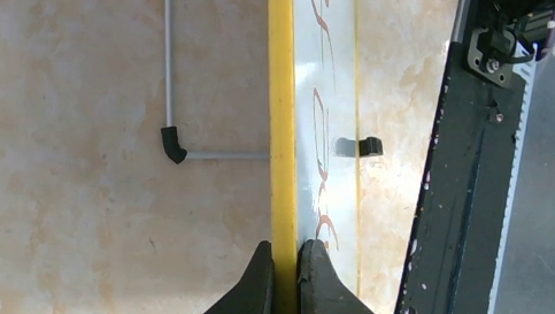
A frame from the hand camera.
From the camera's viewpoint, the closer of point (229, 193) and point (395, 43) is point (229, 193).
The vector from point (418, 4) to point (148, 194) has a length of 31.3 centimetres.
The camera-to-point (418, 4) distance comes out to 47.7 centimetres.
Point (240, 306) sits 9.1 centimetres from the camera.
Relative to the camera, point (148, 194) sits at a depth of 33.5 centimetres.
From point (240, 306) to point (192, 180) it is 26.5 centimetres.
